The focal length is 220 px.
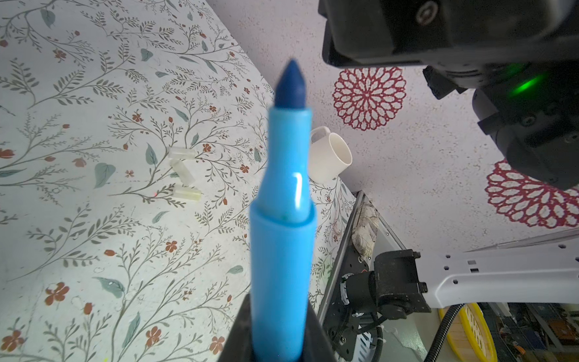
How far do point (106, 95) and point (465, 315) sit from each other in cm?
89.7

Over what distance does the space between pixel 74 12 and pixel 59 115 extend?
17.7 centimetres

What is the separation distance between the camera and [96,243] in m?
0.220

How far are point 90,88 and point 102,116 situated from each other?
41 millimetres

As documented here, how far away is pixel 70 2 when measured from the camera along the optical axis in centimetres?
30.6

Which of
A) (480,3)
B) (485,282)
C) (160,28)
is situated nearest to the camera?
(480,3)

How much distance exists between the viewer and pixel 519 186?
518mm

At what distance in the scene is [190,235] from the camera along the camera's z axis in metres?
0.284

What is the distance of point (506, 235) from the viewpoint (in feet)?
1.878

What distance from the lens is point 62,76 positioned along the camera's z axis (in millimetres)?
261

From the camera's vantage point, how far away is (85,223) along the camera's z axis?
22.0 cm

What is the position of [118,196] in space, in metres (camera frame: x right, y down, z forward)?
(-0.200, 0.017, 0.249)

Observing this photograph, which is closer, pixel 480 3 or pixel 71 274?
pixel 480 3

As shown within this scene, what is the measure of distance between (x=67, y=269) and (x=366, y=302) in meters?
0.403

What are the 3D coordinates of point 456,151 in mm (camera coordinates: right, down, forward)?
(392, -66, 536)

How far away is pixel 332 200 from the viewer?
0.542m

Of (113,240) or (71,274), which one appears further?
(113,240)

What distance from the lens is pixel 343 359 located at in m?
0.353

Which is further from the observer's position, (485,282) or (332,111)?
(332,111)

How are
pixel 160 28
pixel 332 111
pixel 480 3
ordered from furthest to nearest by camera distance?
1. pixel 332 111
2. pixel 160 28
3. pixel 480 3

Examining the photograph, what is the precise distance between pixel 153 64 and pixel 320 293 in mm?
463

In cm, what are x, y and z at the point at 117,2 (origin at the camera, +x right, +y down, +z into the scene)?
(-29.4, -28.7, 36.2)

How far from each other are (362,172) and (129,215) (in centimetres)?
57.3
